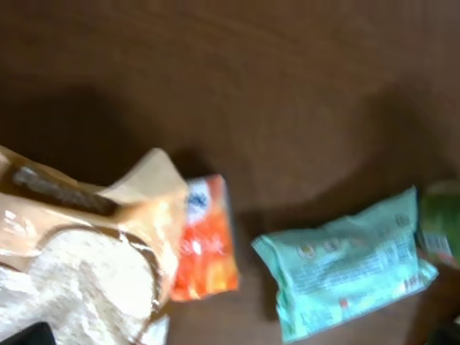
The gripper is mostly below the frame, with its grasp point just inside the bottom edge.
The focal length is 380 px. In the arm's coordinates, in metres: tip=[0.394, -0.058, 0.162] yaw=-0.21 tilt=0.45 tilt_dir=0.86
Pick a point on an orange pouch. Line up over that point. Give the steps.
Orange pouch: pixel (209, 270)
Spot straight below the gripper: (189, 247)
Error right in the picture ≈ 0.013 m
Error up in the picture ≈ -0.016 m
Picture right, in the arm's axes = (cos(yaw), sin(yaw)) = (cos(-0.21), sin(-0.21)) = (0.978, -0.208)
Picture up, in the arm's axes = (-sin(yaw), cos(yaw)) = (0.208, 0.978)
Move = error right × picture right + error up × picture up = 0.013 × (0.978, -0.208) + (-0.016) × (0.208, 0.978) = (0.009, -0.018) m
Target = tip + move = (0.394, -0.058) + (0.009, -0.018) = (0.403, -0.076) m
Distance to move = √(0.009² + (-0.018)²) = 0.02012 m
Lined up before the move (within 0.02 m)? 0.02012 ≥ 0.02, so no
